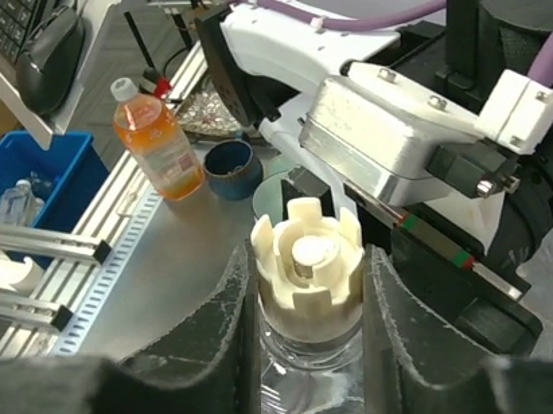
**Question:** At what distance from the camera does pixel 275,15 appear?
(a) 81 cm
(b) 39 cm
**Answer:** b

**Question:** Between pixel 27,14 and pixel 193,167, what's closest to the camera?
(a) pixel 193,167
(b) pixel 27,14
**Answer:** b

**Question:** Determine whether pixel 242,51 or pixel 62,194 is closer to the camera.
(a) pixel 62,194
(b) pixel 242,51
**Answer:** b

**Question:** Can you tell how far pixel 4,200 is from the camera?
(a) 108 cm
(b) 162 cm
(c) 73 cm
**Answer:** b

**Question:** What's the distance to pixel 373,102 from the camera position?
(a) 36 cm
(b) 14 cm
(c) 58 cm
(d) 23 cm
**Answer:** b

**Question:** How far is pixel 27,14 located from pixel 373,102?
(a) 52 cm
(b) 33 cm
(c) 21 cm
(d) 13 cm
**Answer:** a

